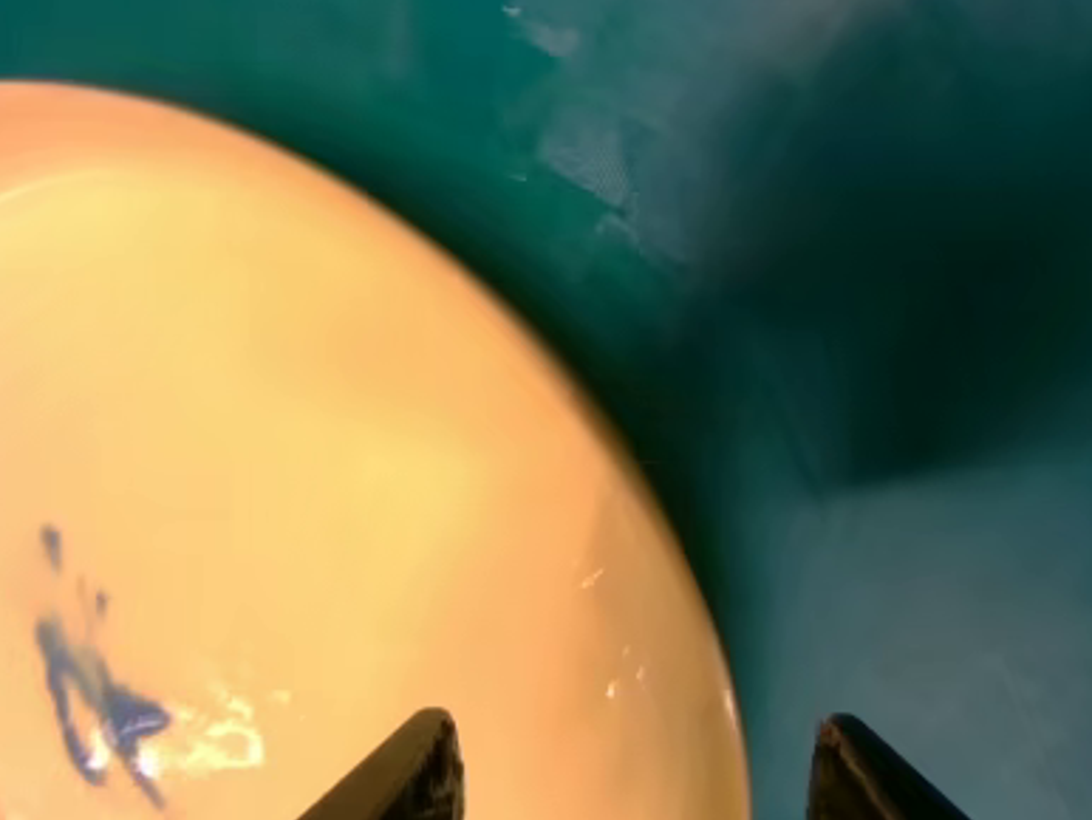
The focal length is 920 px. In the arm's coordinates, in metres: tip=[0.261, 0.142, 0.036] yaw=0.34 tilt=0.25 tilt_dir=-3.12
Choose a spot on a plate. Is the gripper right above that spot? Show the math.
Plate: at (159, 487)
Where the gripper would land: (697, 576)
Gap right in the image ~ -0.091 m
Gap up in the image ~ 0.004 m
Image right, in the arm's axes = (cos(yaw), sin(yaw)) = (cos(0.34), sin(0.34)) = (0.943, 0.333)
Image up, in the arm's axes = (-sin(yaw), cos(yaw)) = (-0.333, 0.943)
Move = gap right * image right + gap up * image up = -0.091 * (0.943, 0.333) + 0.004 * (-0.333, 0.943) = (-0.087, -0.027) m
New position = tip + move = (0.261, 0.142) + (-0.087, -0.027) = (0.174, 0.115) m
Distance to move = sqrt((-0.087)**2 + (-0.027)**2) = 0.091 m
Lined up (within 0.02 m)? 0.091 >= 0.02, so no
